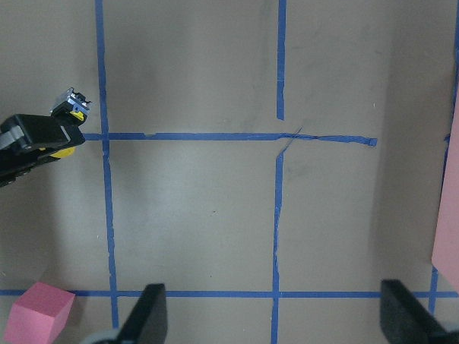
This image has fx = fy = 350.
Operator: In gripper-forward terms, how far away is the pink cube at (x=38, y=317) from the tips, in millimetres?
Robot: It's 284 millimetres.
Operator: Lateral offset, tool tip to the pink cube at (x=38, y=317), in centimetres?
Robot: Maybe 28.8 centimetres to the left.
